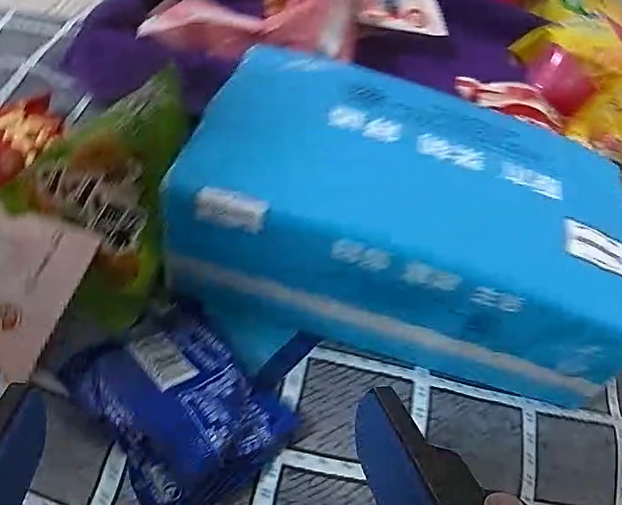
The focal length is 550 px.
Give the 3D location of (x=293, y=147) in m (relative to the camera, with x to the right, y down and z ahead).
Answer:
(-0.005, -0.030, 0.158)

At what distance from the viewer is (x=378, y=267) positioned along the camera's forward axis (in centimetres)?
15.0

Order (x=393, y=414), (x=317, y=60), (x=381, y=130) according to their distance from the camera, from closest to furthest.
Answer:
1. (x=393, y=414)
2. (x=381, y=130)
3. (x=317, y=60)

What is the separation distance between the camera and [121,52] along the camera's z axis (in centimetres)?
22.3

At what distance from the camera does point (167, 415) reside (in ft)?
0.459

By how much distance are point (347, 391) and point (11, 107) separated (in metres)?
0.174

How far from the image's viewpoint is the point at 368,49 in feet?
1.036

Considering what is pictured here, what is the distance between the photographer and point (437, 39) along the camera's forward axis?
1.146 feet

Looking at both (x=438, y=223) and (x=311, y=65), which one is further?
(x=311, y=65)

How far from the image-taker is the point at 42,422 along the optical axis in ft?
0.313

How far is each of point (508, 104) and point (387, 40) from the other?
0.103 m

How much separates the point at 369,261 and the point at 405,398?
0.174 feet

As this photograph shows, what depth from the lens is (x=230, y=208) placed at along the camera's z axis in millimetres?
146

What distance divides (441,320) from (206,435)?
75mm

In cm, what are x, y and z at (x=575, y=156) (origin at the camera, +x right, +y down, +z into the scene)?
(9.9, -3.4, 18.6)

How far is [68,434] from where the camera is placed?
0.468 feet

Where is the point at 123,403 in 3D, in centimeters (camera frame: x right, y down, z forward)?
(-5.0, 4.2, 14.1)

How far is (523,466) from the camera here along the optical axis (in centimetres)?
16.6

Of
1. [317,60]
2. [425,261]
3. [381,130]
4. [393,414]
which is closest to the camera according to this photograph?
[393,414]

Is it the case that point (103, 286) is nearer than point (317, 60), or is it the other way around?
point (103, 286)

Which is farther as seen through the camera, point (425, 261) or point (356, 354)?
point (356, 354)

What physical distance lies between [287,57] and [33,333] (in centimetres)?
12.9
